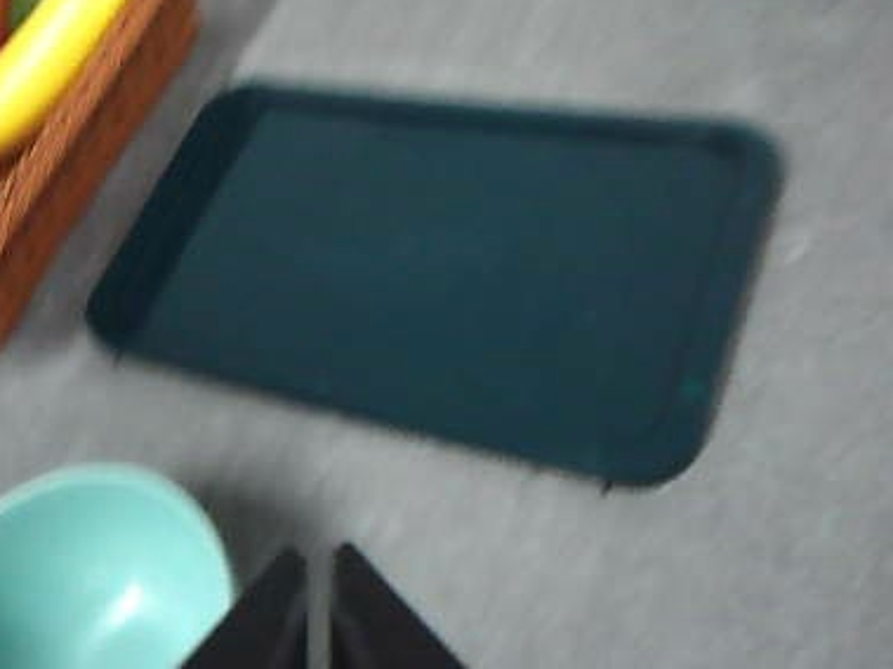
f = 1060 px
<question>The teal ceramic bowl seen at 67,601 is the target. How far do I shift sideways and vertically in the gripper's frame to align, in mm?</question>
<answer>Left: 92 millimetres and down: 167 millimetres.</answer>
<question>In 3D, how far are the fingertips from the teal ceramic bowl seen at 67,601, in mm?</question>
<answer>297 millimetres.</answer>
